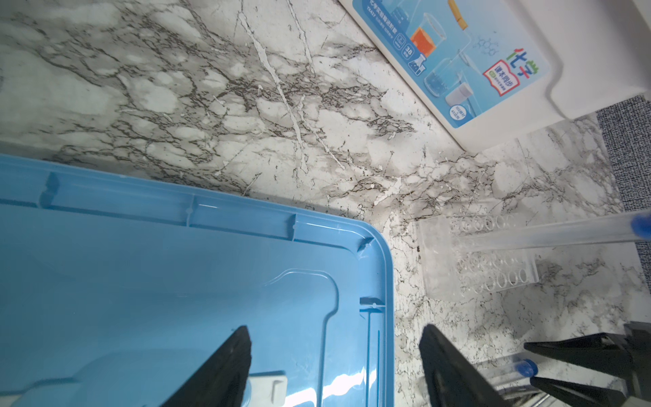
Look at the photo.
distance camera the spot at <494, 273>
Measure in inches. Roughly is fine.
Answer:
11 in, roughly.
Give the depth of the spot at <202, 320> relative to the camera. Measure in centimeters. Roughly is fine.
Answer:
Roughly 15 cm.
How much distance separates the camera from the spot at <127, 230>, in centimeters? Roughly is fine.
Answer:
About 15 cm from the camera.
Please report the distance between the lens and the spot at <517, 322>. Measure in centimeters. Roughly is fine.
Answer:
Somewhere near 28 cm.
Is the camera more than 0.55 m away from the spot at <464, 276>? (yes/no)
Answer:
No
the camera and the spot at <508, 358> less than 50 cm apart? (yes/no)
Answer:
Yes
